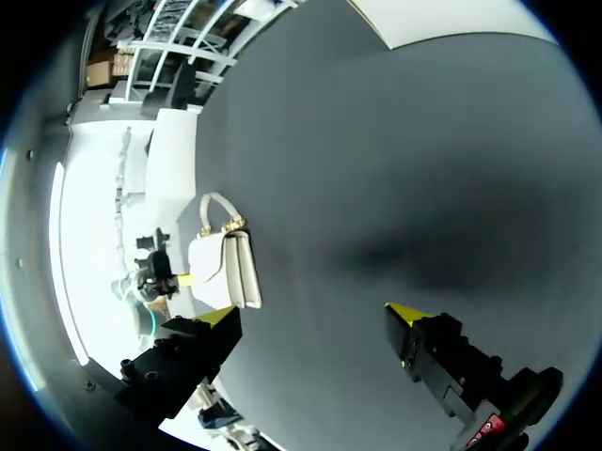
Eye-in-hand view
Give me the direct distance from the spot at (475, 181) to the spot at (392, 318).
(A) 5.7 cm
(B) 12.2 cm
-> (B) 12.2 cm
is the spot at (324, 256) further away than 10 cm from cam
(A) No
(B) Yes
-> (B) Yes
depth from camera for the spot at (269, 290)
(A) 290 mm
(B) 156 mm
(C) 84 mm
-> (A) 290 mm
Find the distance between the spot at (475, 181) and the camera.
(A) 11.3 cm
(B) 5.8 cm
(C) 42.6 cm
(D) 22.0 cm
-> (A) 11.3 cm
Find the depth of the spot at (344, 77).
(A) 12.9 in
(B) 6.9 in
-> (B) 6.9 in
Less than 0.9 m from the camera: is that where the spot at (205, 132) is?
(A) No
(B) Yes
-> (B) Yes
